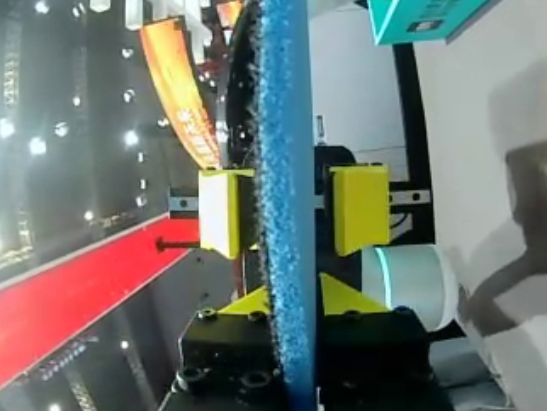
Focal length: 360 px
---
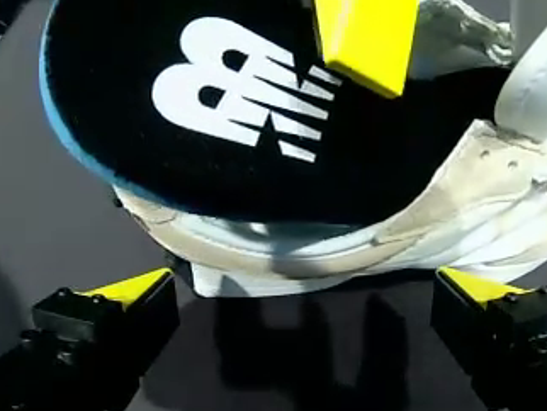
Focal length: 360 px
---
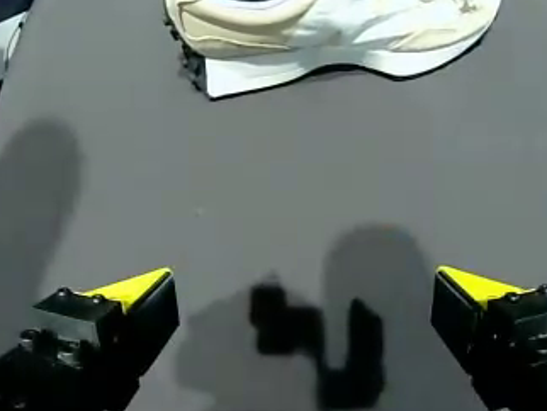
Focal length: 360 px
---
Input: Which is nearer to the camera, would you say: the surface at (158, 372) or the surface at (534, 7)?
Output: The surface at (158, 372)
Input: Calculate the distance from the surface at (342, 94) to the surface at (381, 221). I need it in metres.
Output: Approximately 0.11 m
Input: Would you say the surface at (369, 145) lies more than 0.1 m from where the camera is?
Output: Yes
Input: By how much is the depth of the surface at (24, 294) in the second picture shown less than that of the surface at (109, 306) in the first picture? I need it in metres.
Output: 5.42 m
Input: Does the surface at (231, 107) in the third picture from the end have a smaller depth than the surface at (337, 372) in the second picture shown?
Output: No
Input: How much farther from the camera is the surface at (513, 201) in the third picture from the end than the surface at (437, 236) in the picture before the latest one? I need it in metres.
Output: 0.32 m
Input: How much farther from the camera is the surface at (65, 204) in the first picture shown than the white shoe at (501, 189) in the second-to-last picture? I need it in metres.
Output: 5.05 m
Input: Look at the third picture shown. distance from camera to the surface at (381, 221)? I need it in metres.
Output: Approximately 0.24 m
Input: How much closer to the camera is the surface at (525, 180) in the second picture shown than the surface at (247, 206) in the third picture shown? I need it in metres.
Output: 0.16 m
